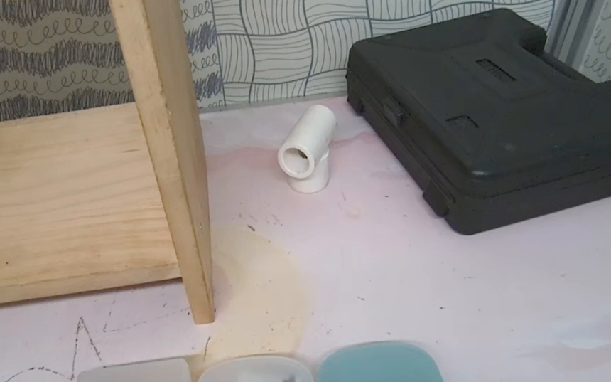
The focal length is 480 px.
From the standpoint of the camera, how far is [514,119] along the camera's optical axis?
0.408 meters

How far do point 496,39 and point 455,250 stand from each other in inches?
8.95

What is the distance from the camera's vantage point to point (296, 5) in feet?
1.787

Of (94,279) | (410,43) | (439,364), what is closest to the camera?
(94,279)

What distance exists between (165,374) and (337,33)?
414mm

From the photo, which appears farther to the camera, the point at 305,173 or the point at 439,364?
the point at 305,173

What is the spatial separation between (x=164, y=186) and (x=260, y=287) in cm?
13.5

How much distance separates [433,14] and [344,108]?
14.1 centimetres

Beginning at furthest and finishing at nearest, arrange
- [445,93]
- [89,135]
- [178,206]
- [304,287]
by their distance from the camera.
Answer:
[445,93] → [89,135] → [304,287] → [178,206]

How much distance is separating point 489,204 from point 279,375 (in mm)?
200

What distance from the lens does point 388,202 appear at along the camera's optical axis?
437 millimetres

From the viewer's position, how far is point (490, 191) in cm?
37.3

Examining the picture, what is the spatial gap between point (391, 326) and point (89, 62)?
0.434 m

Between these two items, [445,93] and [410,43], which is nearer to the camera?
[445,93]

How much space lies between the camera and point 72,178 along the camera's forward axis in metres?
0.359

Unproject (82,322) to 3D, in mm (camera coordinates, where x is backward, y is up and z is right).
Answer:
(-339, -93, -171)

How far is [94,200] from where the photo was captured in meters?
0.340

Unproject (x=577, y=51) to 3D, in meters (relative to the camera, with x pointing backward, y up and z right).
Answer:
(-0.601, 0.143, 0.301)

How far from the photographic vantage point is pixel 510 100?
42.9 cm

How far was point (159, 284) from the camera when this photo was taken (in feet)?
1.200

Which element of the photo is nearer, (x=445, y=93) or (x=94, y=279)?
(x=94, y=279)

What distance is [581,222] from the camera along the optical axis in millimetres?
416

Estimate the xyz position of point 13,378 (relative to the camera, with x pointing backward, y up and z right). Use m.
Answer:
(-0.303, -0.123, -0.205)
